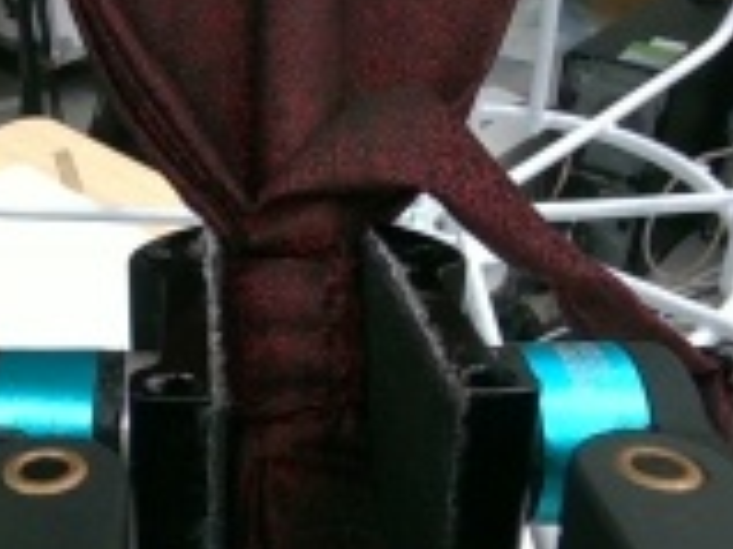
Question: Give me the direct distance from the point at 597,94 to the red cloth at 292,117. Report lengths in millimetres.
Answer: 1529 mm

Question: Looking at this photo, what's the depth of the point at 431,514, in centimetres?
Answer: It's about 8.7 cm away.

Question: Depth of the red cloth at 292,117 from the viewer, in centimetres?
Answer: Estimated at 11.7 cm.

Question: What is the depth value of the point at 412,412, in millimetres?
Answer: It's 92 mm away.

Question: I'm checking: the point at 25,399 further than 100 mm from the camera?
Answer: no

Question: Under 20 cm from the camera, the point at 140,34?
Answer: yes

